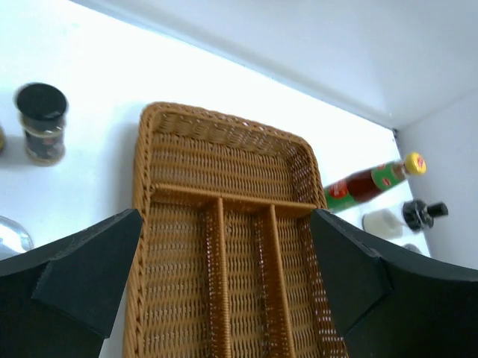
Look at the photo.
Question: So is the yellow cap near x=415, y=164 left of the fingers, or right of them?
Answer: right

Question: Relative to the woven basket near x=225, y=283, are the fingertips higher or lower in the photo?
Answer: higher

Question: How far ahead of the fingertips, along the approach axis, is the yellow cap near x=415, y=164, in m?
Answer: 0.194

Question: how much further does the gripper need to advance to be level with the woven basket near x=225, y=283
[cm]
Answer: 4.1

